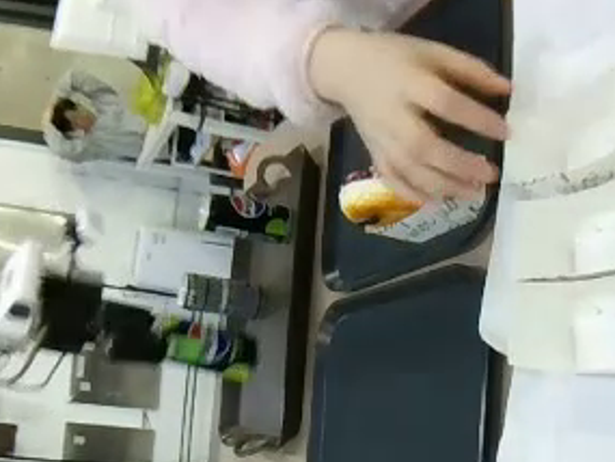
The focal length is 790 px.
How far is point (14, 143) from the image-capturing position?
3.23 m

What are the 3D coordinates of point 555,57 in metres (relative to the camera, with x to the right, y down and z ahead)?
(0.158, -0.116, 0.487)

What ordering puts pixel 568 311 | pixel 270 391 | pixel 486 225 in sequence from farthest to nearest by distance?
pixel 270 391
pixel 486 225
pixel 568 311

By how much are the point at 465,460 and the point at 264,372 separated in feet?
1.14

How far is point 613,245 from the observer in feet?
1.23

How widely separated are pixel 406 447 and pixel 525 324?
20.4cm

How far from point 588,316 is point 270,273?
0.50m

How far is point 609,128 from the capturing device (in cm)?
41.1

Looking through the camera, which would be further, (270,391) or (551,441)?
(270,391)

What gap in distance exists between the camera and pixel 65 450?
2.94 metres

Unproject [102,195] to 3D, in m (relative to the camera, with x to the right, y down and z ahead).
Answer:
(-0.862, -0.166, 3.258)

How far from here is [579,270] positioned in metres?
0.40

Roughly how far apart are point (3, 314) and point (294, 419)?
0.31 m

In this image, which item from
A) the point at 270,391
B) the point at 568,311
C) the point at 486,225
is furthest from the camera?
the point at 270,391

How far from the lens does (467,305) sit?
561 millimetres

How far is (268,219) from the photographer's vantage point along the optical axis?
79.5 centimetres

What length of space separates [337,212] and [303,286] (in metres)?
0.09

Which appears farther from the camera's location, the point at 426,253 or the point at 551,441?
the point at 426,253

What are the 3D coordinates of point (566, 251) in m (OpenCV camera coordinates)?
(0.141, 0.009, 0.415)

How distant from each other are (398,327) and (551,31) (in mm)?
272

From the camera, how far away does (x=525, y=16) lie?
1.696ft

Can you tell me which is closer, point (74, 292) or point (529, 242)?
point (529, 242)

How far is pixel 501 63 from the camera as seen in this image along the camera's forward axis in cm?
55.6
